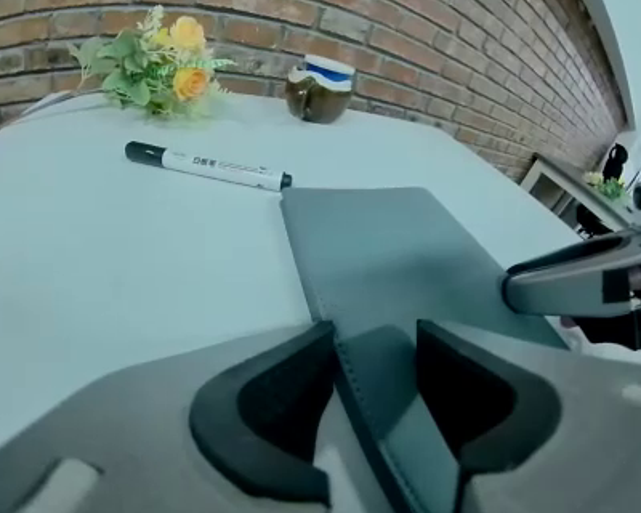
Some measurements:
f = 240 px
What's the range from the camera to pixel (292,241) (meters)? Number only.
0.158
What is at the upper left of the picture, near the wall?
Yellow flowers with green leaves
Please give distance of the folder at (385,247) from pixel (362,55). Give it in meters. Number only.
0.515
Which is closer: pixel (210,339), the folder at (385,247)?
pixel (210,339)
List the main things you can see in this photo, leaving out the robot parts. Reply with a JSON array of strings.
["white table", "yellow flowers with green leaves", "marker pen", "brown cup with a white and blue top", "flat grey folder-like item", "brick wall", "second table in the background"]
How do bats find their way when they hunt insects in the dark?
Many bats make high-pitched calls and listen for the echoes, which is called echolocation.
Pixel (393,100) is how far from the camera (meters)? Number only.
0.521
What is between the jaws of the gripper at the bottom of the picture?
The edge of a flat grey folder-like item
